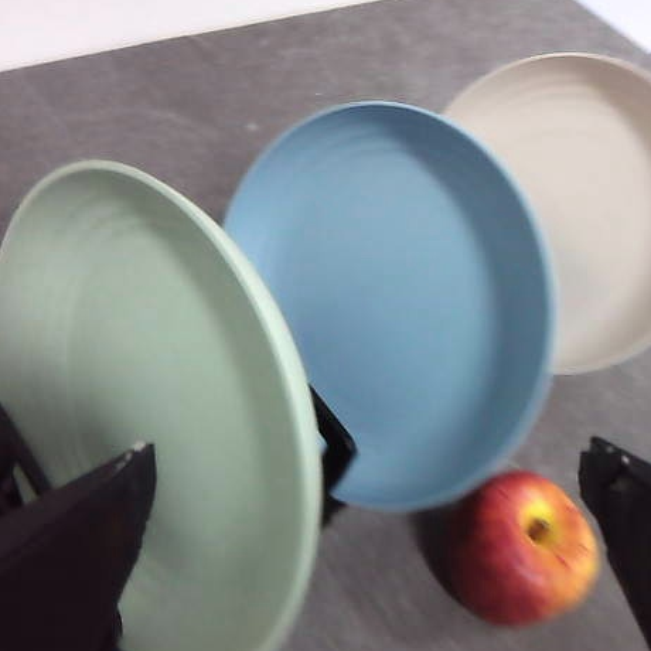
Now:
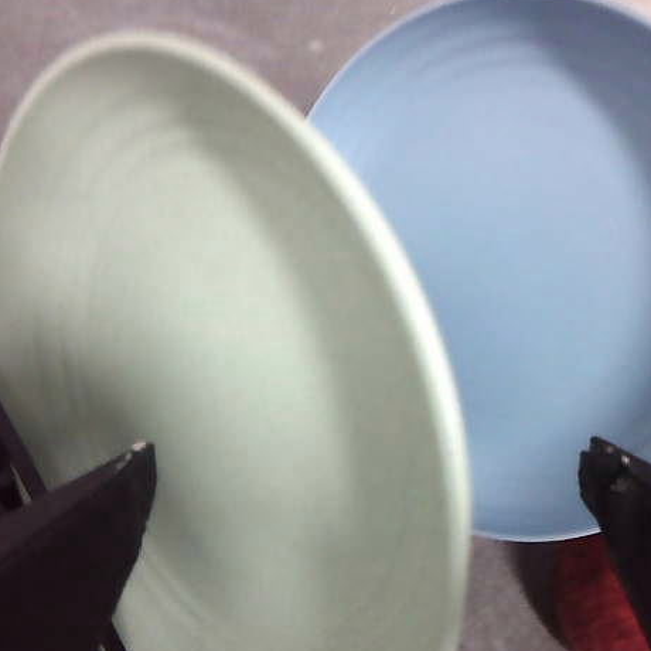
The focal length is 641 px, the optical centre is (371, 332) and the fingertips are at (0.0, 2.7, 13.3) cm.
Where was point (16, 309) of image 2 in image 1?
[16, 350]
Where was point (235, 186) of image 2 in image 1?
[174, 255]
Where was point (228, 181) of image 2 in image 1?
[169, 252]
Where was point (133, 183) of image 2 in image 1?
[102, 254]
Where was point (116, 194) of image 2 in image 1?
[90, 262]
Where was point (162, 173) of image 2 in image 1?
[122, 246]
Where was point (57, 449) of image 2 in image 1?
[53, 459]
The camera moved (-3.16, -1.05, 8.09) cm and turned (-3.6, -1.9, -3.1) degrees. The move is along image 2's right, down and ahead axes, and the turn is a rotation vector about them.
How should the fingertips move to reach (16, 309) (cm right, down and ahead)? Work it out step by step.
Match in image 1: (16, 350)
Lens distortion: small
Without the rotation = (16, 350) rotated by (3.6, 1.9, 3.1) degrees = (44, 291)
Parallax in x = 44 − 16 = 28 px
Pixels from centre = 44 − 371 = -327 px
Depth = (focal length × move right − pixels from centre × move ahead) ÷ parallax = (641 × (-3.16) − (-327) × 8.09) ÷ 28 = (-2025.56 − (-2645.43)) ÷ 28 = 619.87 ÷ 28 = 22.1 cm
Right of the camera = (x − centre x) × depth ÷ focal length = (16 − 371) × 22.1 ÷ 641 = -12.2 cm
Down from the camera = (y − centre y) × depth ÷ focal length = (309 − 332) × 22.1 ÷ 641 = -0.8 cm
From the fingertips = (right, down, depth) − fingertips = (-12.2, -0.8, 22.1) − (0.0, 2.7, 13.3) = (-12.2, -3.5, 8.8) cm
Between the fingers? no
